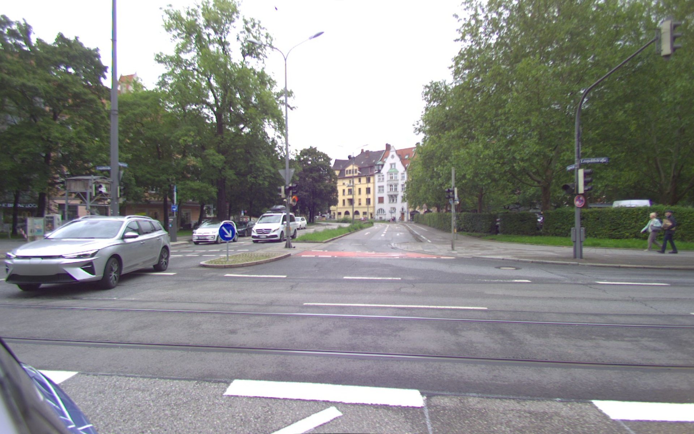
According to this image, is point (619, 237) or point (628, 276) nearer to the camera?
point (628, 276)

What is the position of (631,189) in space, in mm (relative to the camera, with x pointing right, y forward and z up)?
(44495, 55301, 3917)

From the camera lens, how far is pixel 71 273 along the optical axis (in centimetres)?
720

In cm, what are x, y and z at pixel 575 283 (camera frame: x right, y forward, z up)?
(491, 758, -138)

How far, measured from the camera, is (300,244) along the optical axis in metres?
19.7

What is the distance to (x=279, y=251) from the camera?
51.7ft

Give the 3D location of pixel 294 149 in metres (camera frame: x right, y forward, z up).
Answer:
(-5.54, 42.35, 7.55)

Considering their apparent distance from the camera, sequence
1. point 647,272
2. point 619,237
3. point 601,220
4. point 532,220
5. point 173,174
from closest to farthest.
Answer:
point 647,272 < point 619,237 < point 601,220 < point 532,220 < point 173,174

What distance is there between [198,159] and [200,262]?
24.5 meters

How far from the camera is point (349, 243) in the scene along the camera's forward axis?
2090 cm

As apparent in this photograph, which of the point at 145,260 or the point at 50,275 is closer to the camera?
the point at 50,275

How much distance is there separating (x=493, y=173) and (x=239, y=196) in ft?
116

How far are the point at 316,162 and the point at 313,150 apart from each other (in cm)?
388

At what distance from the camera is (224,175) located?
1648 inches

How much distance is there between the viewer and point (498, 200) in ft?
240

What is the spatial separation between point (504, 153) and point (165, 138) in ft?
101

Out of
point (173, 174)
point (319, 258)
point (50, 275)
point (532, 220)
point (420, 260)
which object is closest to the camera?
point (50, 275)

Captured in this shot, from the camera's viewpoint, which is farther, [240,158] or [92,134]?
[240,158]

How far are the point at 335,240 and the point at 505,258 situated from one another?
39.4 feet

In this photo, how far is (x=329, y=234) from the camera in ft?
84.8

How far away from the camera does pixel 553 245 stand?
56.1ft

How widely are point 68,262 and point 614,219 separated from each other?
24.1 meters

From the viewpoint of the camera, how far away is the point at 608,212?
65.6ft
